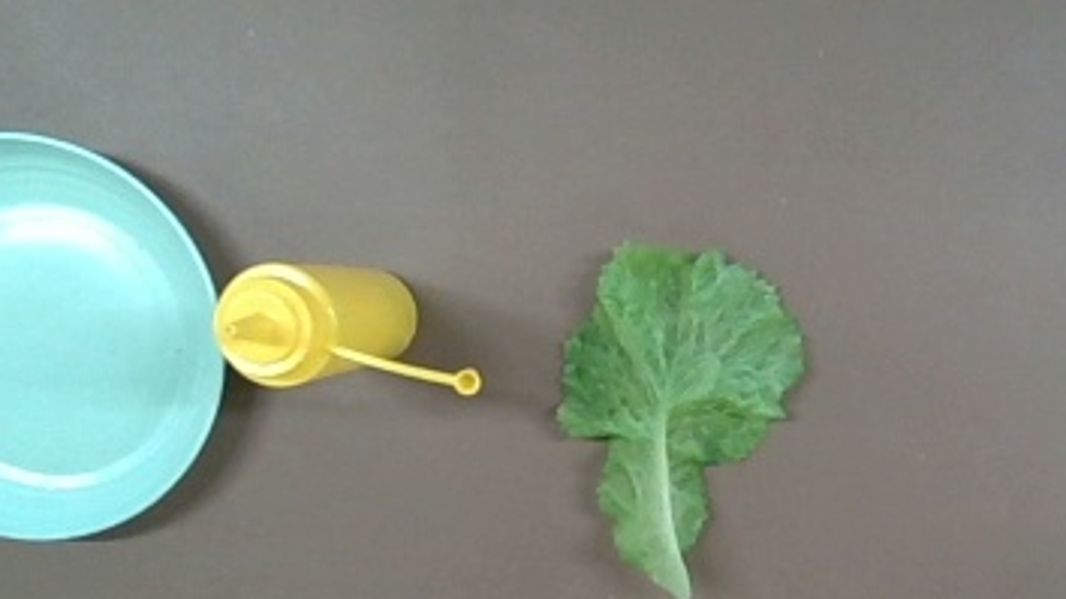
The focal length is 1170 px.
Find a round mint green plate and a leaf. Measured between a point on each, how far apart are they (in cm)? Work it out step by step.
Round mint green plate: pixel (13, 299), depth ~ 57.9 cm
Leaf: pixel (688, 353), depth ~ 57.4 cm
Offset across the image ~ 33.9 cm
Depth offset = 57.9 - 57.4 = 0.5 cm
Straight-line distance = sqrt(offset across the image**2 + depth offset**2) = sqrt(33.9**2 + 0.5**2) = 33.9 cm
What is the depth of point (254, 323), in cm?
43.6
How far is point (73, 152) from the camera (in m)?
0.545
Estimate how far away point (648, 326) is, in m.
0.570
